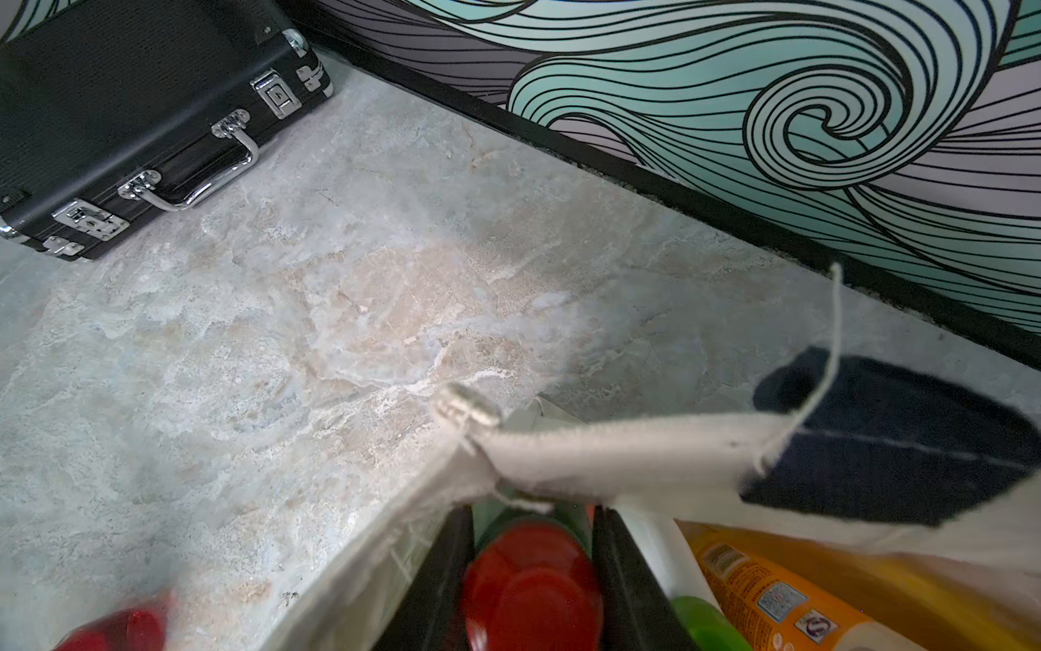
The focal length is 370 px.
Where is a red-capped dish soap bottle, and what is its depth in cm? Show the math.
Pixel: (534, 586)
Endpoints: (463, 581), (597, 581)
Apparent size = 597 - 463 = 134 px
True size ≈ 2.6 cm
Distance from the camera = focal length * true size / apparent size = 370 * 2.6 / 134 = 7.2 cm
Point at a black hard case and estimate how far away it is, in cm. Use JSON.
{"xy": [142, 112], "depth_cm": 33.0}
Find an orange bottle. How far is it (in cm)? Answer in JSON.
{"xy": [778, 604], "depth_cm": 16.6}
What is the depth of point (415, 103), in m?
0.392
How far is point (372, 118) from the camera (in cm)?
39.1
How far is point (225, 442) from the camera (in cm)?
31.2
